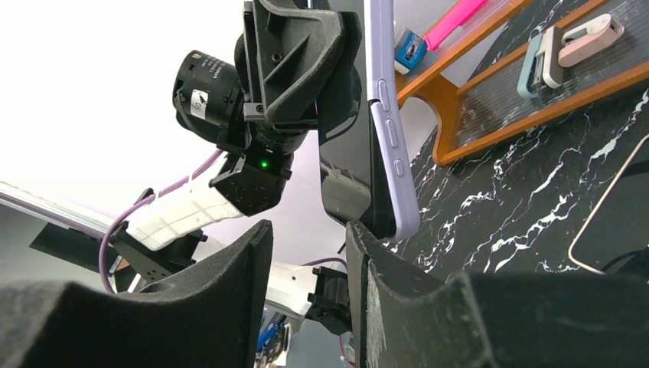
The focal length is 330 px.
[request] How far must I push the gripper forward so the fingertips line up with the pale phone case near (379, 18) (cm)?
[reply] 4.3 centimeters or so.
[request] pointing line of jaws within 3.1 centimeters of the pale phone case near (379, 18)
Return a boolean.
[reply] false
